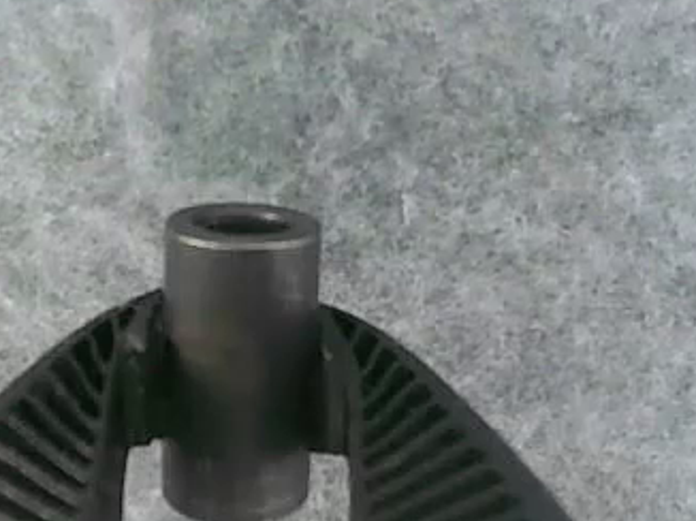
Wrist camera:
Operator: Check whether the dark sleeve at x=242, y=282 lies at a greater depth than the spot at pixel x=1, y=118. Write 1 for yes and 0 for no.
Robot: 0
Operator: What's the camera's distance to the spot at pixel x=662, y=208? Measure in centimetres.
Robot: 16.4cm
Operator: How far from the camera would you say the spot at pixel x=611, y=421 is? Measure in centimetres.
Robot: 16.8cm
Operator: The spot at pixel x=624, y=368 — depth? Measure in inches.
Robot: 6.6in
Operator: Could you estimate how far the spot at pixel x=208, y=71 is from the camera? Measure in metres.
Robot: 0.155m
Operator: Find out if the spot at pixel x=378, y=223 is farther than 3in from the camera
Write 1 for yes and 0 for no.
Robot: 1
